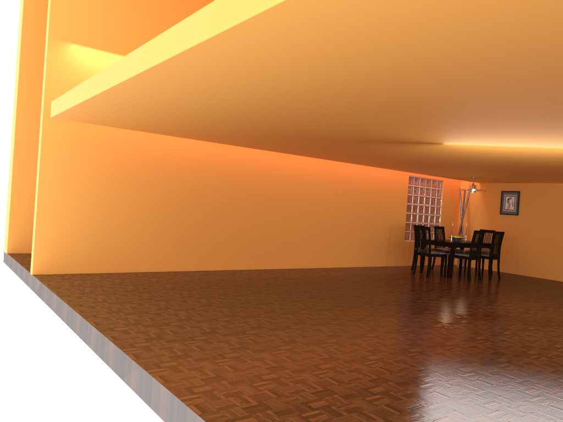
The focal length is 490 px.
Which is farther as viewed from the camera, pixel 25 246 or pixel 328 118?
pixel 25 246

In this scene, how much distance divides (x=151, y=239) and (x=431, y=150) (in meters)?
3.61

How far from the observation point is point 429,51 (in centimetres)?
224

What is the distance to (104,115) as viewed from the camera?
15.5ft

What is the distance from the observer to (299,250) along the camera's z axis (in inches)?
304

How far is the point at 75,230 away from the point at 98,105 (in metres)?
2.05

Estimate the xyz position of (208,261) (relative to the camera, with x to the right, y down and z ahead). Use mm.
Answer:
(-1010, 697, 6757)

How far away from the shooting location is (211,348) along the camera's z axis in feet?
10.5

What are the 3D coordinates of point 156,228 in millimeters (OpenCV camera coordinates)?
(-1613, 230, 6288)

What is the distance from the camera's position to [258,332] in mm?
3655

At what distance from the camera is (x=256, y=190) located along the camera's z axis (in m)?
7.17

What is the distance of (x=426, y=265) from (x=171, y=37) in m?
8.07

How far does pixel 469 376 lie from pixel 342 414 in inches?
43.5

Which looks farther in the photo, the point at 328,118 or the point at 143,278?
the point at 143,278

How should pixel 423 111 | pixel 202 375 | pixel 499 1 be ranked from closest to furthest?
pixel 499 1 < pixel 202 375 < pixel 423 111

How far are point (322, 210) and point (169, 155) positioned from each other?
9.07 feet

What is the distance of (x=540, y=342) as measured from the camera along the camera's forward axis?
3.98 meters

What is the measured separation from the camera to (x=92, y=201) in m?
5.80

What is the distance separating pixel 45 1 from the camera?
721 cm

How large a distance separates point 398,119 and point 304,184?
12.7ft

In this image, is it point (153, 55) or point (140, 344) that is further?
point (140, 344)

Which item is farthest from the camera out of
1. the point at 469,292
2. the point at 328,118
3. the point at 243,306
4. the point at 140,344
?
the point at 469,292

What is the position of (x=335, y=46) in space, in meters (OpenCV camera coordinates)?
(0.25, -0.76, 2.27)
